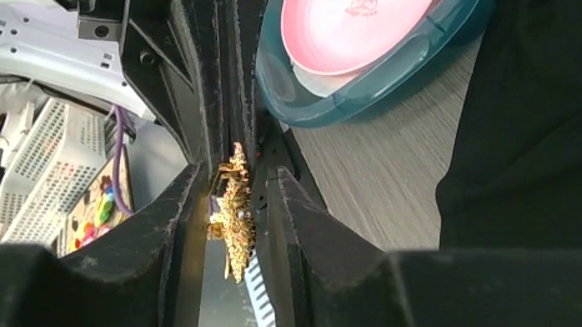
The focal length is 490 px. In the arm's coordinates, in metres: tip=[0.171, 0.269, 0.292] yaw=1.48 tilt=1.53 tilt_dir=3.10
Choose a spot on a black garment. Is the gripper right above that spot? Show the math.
Black garment: pixel (545, 172)
Spot straight below the gripper: (247, 177)
Error right in the picture ≈ 0.026 m
Error up in the picture ≈ 0.091 m
Picture right, in the arm's axes = (cos(yaw), sin(yaw)) = (cos(1.48), sin(1.48)) = (0.091, 0.996)
Picture up, in the arm's axes = (-sin(yaw), cos(yaw)) = (-0.996, 0.091)
Move = error right × picture right + error up × picture up = 0.026 × (0.091, 0.996) + 0.091 × (-0.996, 0.091) = (-0.088, 0.034) m
Target = tip + move = (0.171, 0.269) + (-0.088, 0.034) = (0.083, 0.303) m
Length of the move = √((-0.088)² + 0.034²) = 0.094 m
Lined up (within 0.02 m)? 0.094 ≥ 0.02, so no
